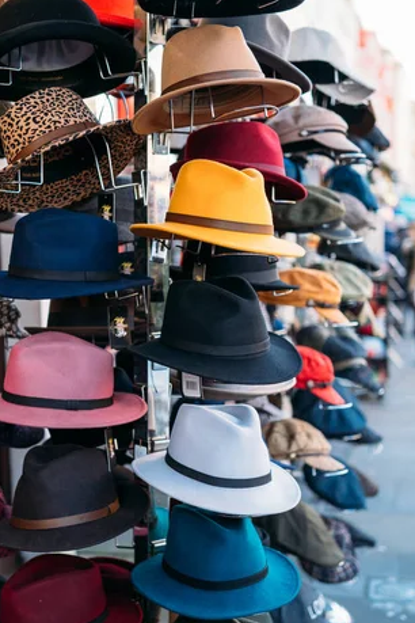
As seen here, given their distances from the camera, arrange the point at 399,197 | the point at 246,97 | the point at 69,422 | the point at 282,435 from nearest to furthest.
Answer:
the point at 69,422 < the point at 246,97 < the point at 282,435 < the point at 399,197

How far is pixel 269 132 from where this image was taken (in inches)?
102

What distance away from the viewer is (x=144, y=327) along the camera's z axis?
2.48 meters

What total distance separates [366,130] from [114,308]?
7.70ft

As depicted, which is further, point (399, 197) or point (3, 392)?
point (399, 197)

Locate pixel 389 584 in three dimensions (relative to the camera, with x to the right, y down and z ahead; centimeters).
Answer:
(107, 160, 471)

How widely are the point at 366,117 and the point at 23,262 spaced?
2.53 metres

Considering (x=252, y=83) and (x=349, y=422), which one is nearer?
(x=252, y=83)

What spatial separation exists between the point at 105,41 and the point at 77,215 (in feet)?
1.64

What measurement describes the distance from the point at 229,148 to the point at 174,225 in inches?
19.2

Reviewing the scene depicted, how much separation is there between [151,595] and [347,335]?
2848mm

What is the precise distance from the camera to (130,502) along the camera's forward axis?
234 centimetres

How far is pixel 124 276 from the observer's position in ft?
7.71

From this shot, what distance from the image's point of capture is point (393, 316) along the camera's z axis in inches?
489

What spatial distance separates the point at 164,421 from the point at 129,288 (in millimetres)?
441

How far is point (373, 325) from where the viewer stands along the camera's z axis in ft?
19.8

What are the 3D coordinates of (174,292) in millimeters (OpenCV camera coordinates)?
(-92, -52, 2228)

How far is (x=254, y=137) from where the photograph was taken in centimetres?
255

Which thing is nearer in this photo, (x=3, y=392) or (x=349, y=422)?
(x=3, y=392)

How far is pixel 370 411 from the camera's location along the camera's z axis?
9219mm

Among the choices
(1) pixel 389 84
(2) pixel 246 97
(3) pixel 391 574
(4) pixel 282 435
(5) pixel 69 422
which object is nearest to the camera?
(5) pixel 69 422

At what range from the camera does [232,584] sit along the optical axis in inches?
84.1

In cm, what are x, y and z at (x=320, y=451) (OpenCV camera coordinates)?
(48, 60, 344)
